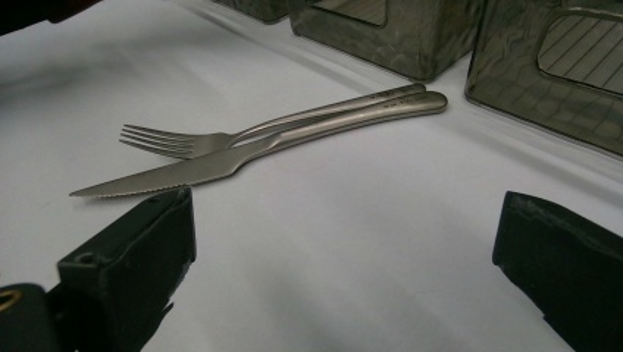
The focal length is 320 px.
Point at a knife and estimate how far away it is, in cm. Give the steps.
Location: (216, 165)
Edge pixels: (109, 196), (445, 98)
Size in pixels = sqrt((445 - 109)^2 + (196 - 98)^2) = 350 px
Actual size ≈ 20.6 cm
Distance = focal length * actual size / size in pixels = 320 * 20.6 / 350 = 18.8 cm
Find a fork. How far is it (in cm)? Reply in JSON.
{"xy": [179, 145], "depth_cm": 20.5}
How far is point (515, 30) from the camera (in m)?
0.157
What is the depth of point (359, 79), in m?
0.229
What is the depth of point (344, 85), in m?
0.226
